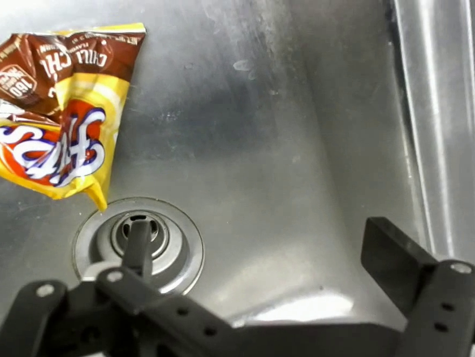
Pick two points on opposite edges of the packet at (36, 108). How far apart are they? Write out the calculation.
Actual span ≈ 9.3 cm
Edge pixels: (20, 184), (53, 33)
Span in the image = √((53 - 20)² + (184 - 33)²) = 155 px
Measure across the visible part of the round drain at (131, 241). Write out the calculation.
Actual span ≈ 11.2 cm
Edge pixels: (77, 232), (203, 253)
Span in the image = √((203 - 77)² + (253 - 232)²) = 128 px
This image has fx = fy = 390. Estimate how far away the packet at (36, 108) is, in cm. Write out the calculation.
Depth = focal length × actual span / span in the image = 390 × 9.3 / 155 = 23.4 cm
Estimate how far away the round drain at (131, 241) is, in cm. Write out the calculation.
Depth = focal length × actual span / span in the image = 390 × 11.2 / 128 = 34.1 cm
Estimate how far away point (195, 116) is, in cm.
29.9
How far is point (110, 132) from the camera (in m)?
0.274
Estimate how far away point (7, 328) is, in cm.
9.1
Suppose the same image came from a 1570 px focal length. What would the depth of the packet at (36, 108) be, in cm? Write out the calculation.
Depth = focal length × actual span / span in the image = 1570 × 9.3 / 155 = 94.2 cm
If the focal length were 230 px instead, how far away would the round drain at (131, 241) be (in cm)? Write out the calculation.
Depth = focal length × actual span / span in the image = 230 × 11.2 / 128 = 20.1 cm
